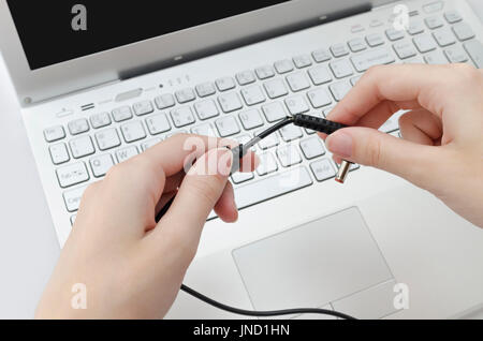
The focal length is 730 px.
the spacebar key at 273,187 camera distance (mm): 541
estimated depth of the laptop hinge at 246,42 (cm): 59.9
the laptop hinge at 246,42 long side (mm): 215
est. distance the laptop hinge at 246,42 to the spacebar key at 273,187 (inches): 5.2
